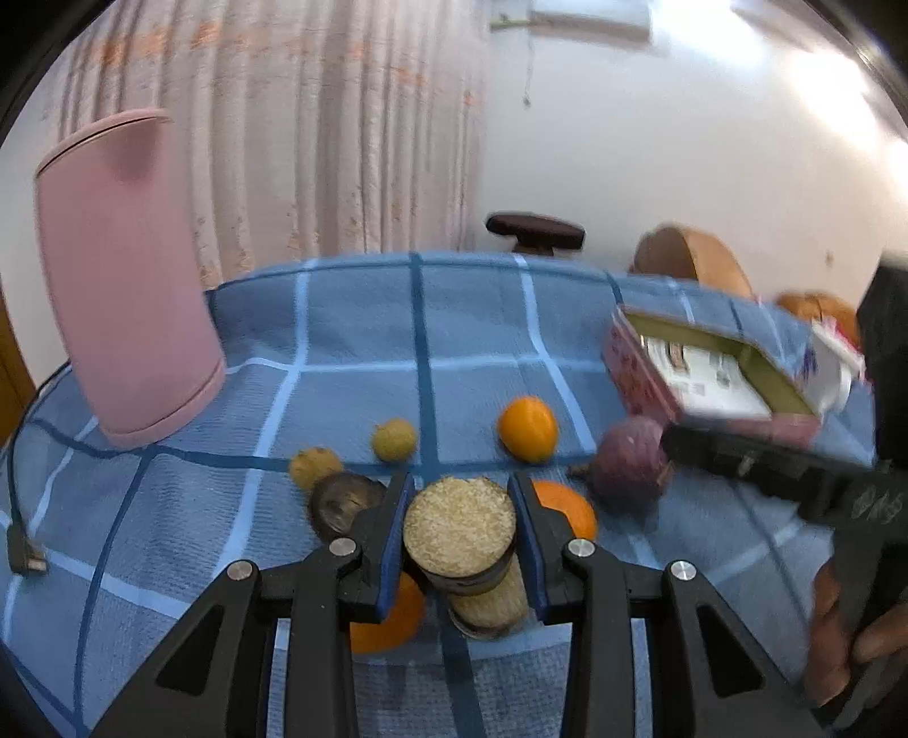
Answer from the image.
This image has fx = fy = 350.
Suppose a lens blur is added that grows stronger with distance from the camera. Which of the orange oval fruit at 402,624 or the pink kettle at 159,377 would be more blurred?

the pink kettle

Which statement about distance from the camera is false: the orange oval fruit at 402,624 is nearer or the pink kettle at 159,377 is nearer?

the pink kettle is nearer

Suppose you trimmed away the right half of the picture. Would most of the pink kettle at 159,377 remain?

yes

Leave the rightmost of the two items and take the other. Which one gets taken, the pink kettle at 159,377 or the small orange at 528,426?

the pink kettle

